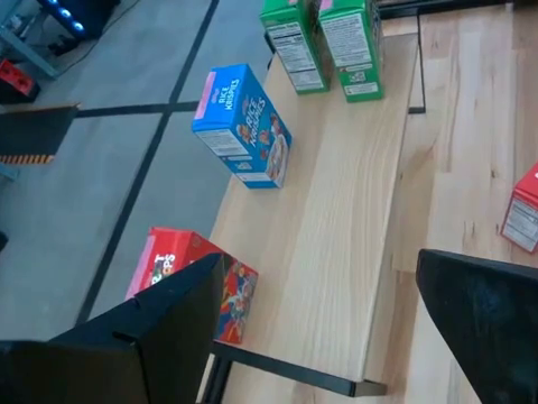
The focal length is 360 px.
sensor-to-blue box at x=239, y=125 distance (centimeters) = 32.8
the blue box at x=239, y=125 max extent (centimeters) = 13.3
